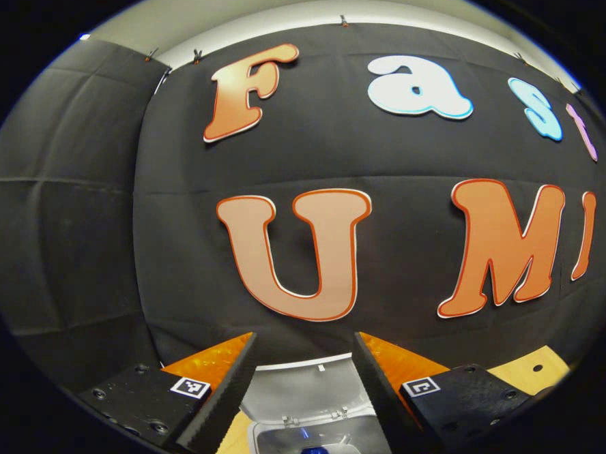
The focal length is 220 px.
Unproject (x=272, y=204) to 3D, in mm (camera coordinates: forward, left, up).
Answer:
(434, 61, 52)

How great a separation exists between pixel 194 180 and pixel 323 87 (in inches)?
16.05

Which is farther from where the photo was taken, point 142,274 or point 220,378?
point 142,274

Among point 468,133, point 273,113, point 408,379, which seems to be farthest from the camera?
point 273,113

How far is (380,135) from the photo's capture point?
36.8cm

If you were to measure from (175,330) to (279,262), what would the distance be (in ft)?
1.428

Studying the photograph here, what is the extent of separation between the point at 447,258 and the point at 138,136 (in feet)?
3.128

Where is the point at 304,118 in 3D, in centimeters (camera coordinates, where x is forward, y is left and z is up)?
(41.4, -0.4, 26.4)

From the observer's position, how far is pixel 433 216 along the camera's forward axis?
34.8 centimetres

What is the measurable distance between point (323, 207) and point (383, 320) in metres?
0.293

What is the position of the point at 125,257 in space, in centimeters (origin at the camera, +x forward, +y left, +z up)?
(51.3, 55.5, -10.9)

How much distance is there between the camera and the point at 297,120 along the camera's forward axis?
41.9 centimetres

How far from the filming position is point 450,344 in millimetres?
353

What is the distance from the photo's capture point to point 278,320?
45.8 cm

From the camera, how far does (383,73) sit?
35.7 centimetres

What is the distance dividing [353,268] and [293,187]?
0.696 ft

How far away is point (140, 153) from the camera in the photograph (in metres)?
0.519

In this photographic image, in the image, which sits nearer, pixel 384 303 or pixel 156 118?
pixel 384 303

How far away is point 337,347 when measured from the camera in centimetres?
43.1

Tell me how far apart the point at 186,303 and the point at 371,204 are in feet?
1.742

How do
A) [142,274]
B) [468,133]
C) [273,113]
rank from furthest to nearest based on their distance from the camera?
[142,274]
[273,113]
[468,133]

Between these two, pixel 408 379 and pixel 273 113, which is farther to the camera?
pixel 273 113

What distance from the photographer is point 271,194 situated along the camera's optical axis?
43.9cm
